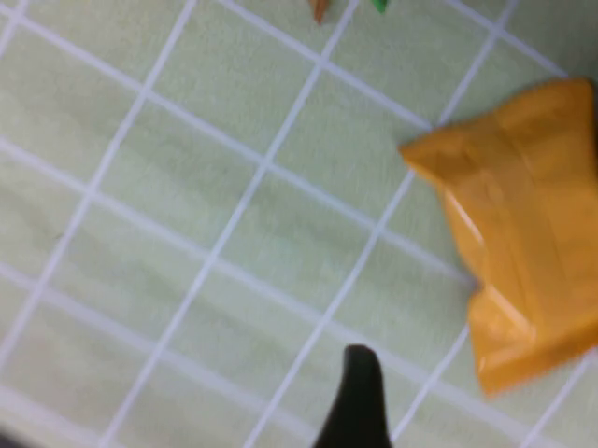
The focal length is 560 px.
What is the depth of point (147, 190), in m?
0.203
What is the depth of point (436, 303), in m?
0.215
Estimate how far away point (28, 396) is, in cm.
21.3
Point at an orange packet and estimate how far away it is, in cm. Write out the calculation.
Position in the image: (523, 243)
Endpoints: (494, 109), (578, 355)
Apparent size = √((578 - 494)² + (355 - 109)²) = 260 px
Real size ≈ 9.0 cm
Depth = focal length × real size / apparent size = 560 × 9.0 / 260 = 19.4 cm
